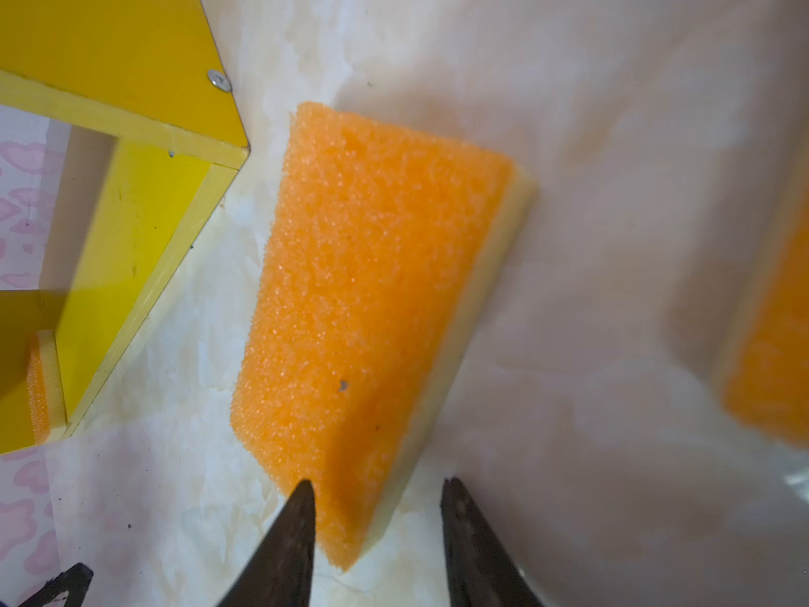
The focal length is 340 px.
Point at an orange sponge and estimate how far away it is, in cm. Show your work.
Location: (47, 407)
Edges: (36, 333), (51, 440)
Size in pixels = sqrt((51 - 36)^2 + (440 - 333)^2) = 108 px
Actual size: about 11.8 cm
Distance = focal length * actual size / size in pixels = 340 * 11.8 / 108 = 37.1 cm
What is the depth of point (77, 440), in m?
0.42
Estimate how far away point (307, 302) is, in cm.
10.1
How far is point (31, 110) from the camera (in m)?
0.10
